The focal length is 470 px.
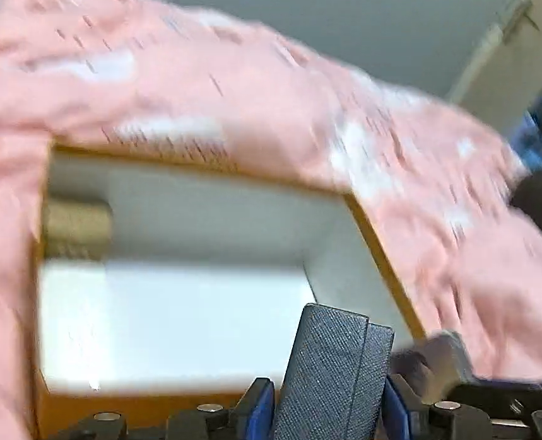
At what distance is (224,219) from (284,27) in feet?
5.873

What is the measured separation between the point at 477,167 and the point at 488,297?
60.7 cm

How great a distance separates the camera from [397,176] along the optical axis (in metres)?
0.857

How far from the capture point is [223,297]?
45.4cm

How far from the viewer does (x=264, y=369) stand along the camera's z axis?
41.1 centimetres

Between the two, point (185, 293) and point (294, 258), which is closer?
point (185, 293)

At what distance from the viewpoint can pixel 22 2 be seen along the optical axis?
0.736 meters

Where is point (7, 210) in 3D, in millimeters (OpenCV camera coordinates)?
(-241, -15, 383)

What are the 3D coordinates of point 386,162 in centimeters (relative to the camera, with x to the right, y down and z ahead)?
(21.3, -10.9, 86.0)

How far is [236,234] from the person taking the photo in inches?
18.74

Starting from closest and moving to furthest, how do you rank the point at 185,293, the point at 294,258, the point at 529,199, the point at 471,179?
1. the point at 185,293
2. the point at 294,258
3. the point at 529,199
4. the point at 471,179

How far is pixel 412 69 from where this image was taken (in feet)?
7.223

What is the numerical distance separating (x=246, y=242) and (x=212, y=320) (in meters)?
0.096

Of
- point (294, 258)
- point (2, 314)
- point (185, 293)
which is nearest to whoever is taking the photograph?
point (2, 314)

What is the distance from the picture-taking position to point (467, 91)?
2060 mm

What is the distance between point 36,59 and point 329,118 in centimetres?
44.9

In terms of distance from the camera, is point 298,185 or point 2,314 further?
point 298,185

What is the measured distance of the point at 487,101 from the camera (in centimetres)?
217.4

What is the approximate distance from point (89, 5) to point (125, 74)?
30.0cm

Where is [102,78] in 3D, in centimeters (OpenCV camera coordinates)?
(-23.3, -19.7, 59.9)

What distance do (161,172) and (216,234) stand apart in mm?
99

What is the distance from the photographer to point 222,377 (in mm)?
386

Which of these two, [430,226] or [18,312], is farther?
[430,226]
